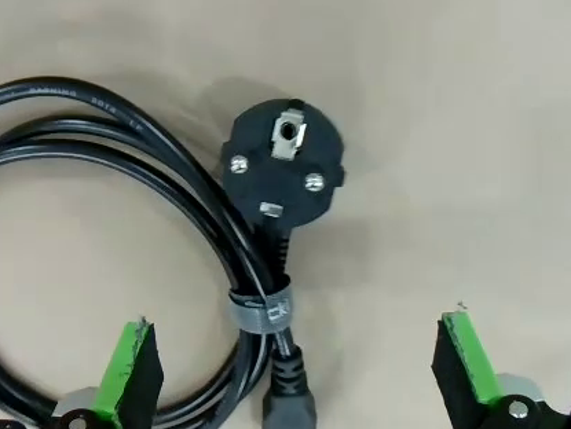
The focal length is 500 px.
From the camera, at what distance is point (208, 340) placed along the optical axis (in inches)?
7.70

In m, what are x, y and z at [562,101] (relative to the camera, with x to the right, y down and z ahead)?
(0.109, -0.044, 0.172)

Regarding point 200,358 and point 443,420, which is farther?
point 443,420

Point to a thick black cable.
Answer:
(66,263)

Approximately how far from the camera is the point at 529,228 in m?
0.189

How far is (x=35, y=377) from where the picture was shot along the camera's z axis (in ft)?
0.650

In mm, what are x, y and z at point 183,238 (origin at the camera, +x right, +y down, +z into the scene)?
(-37, 9, 181)

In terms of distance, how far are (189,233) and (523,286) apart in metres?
0.141

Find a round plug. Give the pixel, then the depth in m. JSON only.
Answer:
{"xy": [285, 162], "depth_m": 0.135}

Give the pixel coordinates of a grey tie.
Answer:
(257, 310)

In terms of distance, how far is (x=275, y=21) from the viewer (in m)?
0.158

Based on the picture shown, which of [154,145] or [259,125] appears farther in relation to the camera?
[154,145]

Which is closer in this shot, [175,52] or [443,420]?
[175,52]

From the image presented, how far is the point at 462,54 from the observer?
0.165m

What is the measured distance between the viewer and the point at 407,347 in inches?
7.97

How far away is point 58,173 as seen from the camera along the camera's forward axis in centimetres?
17.0

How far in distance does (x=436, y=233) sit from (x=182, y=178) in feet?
0.321

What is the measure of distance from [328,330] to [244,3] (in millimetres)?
128

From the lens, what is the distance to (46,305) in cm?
18.7

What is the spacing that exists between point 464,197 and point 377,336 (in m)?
0.067
